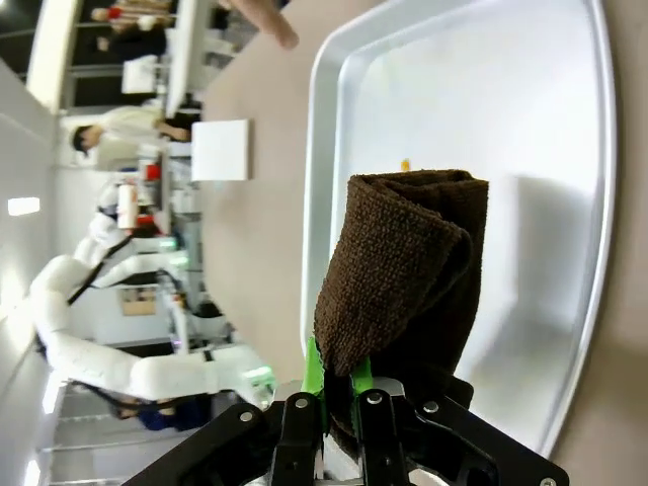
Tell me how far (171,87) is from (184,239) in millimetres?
1004

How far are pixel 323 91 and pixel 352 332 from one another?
1.021 ft

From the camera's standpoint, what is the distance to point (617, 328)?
0.476 feet

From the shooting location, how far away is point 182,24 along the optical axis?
1.68m

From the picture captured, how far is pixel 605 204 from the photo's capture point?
0.443 ft

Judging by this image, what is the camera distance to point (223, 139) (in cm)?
62.5

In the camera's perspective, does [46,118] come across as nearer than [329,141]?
No

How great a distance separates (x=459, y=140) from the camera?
0.24m

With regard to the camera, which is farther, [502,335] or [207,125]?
[207,125]

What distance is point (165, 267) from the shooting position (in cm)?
224.5

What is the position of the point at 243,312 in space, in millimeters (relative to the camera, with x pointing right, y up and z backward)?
(-164, -128, -740)

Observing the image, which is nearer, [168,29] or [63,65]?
[168,29]

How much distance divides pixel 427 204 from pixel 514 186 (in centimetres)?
12.0

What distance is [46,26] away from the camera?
11.689ft

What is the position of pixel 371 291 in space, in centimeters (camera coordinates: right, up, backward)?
(1.4, -1.2, -11.0)

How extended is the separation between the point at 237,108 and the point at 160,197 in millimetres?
1779

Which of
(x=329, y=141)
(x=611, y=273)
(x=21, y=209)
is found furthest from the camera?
(x=21, y=209)

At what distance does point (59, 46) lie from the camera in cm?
385.3

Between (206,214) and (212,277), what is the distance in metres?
0.18

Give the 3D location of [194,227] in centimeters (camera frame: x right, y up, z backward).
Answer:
(-82.7, 14.7, -227.7)

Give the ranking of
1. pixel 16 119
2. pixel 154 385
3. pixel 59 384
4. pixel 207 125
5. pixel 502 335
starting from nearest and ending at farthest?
pixel 502 335, pixel 207 125, pixel 154 385, pixel 16 119, pixel 59 384

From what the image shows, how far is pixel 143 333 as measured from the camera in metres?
4.67

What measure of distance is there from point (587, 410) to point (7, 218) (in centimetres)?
445.9
